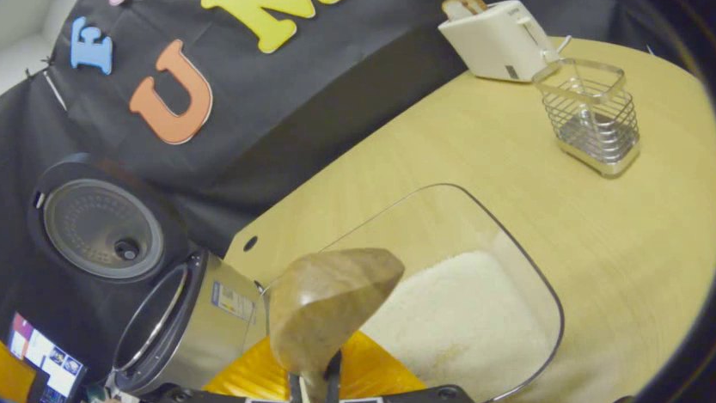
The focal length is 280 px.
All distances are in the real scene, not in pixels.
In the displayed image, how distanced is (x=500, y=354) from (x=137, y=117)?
39.80 inches

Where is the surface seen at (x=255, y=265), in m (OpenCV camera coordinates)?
(-0.214, 0.154, 0.557)

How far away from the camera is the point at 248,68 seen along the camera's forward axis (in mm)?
594

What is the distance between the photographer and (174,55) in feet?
1.812

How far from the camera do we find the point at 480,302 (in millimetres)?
219

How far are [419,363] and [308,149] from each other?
64.6 cm

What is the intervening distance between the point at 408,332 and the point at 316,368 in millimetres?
171

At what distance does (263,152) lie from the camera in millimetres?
730

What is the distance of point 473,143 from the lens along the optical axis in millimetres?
419

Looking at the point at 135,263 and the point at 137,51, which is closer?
the point at 135,263

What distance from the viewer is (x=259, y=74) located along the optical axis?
605 mm

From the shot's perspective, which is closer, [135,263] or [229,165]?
[135,263]

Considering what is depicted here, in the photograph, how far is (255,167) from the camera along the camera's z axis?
761 millimetres

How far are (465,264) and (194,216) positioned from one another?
904 millimetres

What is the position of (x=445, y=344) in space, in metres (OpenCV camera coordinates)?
(0.081, 0.132, 0.204)

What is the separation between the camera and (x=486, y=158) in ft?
1.216

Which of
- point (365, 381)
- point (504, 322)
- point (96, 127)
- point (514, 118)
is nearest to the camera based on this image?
point (365, 381)
